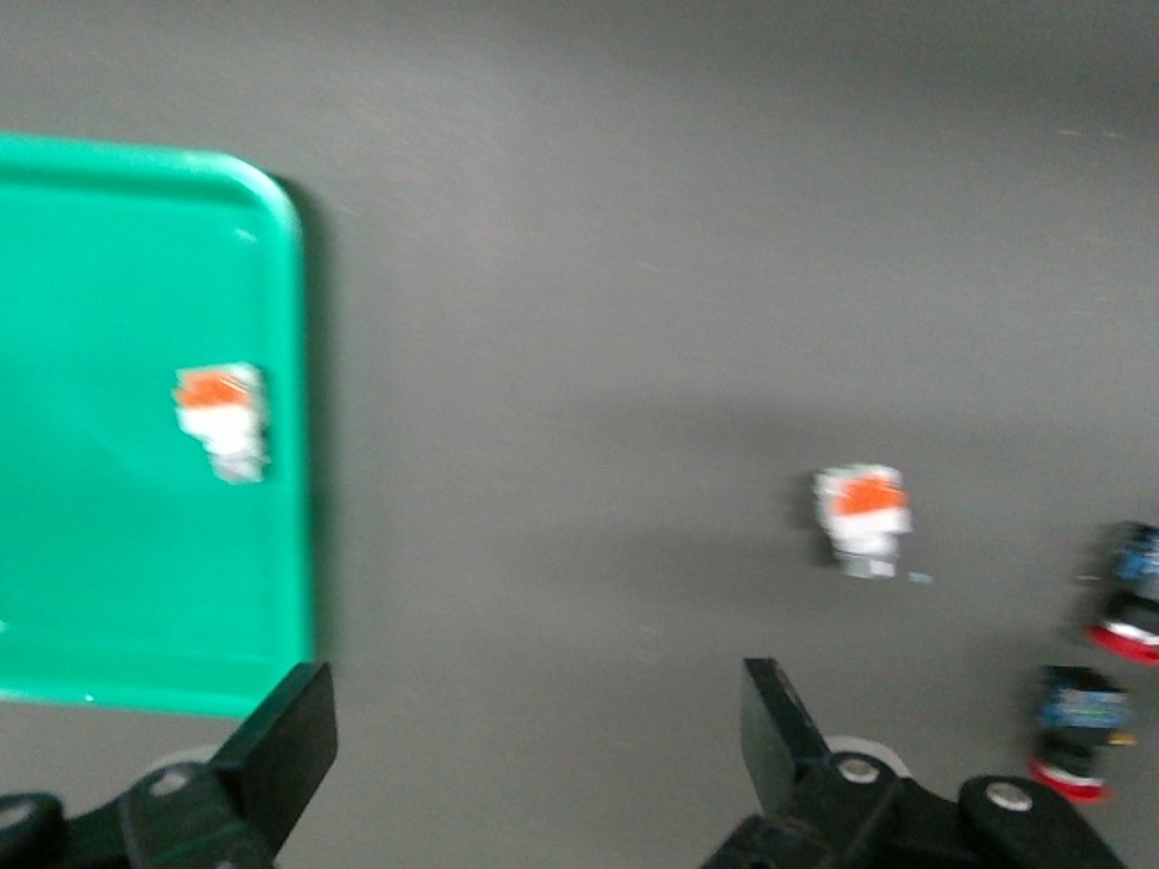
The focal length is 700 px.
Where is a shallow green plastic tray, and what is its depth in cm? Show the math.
Position in the image: (107, 361)
Opposite edges: (158, 149), (158, 710)
Span in pixels = 710 - 149 = 561 px
True span ~ 33.5 cm
Depth = focal length * true span / span in pixels = 700 * 33.5 / 561 = 41.8 cm
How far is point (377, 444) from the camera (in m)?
0.420
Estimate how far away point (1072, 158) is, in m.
0.369
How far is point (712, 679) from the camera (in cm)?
45.4
